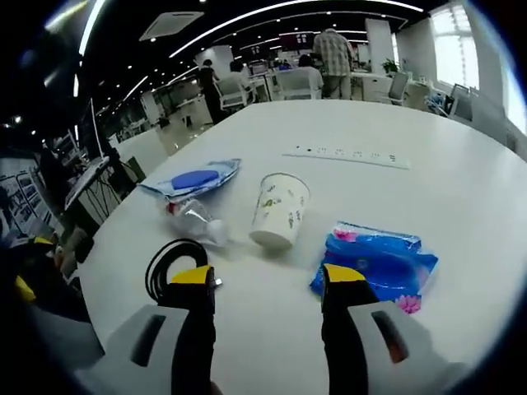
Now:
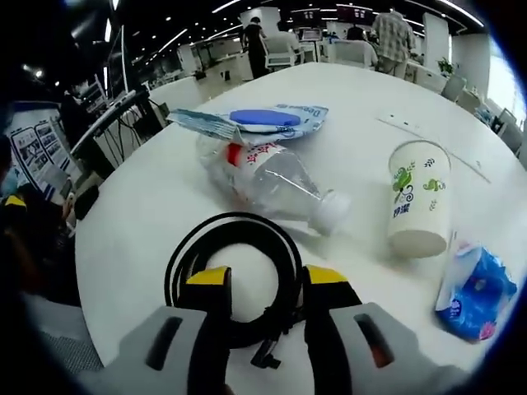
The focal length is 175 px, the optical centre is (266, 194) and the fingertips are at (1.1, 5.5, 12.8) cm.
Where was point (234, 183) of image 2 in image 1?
[176, 222]
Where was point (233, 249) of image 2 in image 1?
[179, 259]
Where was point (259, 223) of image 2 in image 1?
[190, 243]
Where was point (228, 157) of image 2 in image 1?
[169, 210]
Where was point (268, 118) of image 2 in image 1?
[195, 179]
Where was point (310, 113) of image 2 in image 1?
[228, 165]
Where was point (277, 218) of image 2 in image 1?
[199, 238]
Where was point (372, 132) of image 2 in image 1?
[275, 168]
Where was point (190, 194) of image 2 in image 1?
[154, 234]
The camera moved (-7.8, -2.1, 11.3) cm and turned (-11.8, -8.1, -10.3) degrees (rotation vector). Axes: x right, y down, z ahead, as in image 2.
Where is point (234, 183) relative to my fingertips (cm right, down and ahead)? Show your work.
Match in image 1: (176, 222)
Lens distortion: too large to triangulate
Estimated depth ≈ 13.5 cm
Right of the camera = (x − centre x) × depth / focal length = (234 − 266) × 13.5 / 175 = -2.5 cm
Down from the camera = (y − centre y) × depth / focal length = (183 − 194) × 13.5 / 175 = -0.8 cm
Offset = (right, down, depth) − fingertips = (-2.5, -0.8, 13.5) − (1.1, 5.5, 12.8) = (-3.6, -6.3, 0.7) cm
Between the fingers? no
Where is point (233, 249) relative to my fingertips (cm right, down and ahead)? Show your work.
Match in image 1: (179, 259)
Lens distortion: too large to triangulate
Estimated depth ≈ 13.5 cm
Right of the camera ≈ -2.7 cm
Down from the camera ≈ 4.5 cm
Offset = (right, down, depth) − fingertips = (-2.7, 4.5, 13.5) − (1.1, 5.5, 12.8) = (-3.8, -1.0, 0.7) cm
Between the fingers? maybe
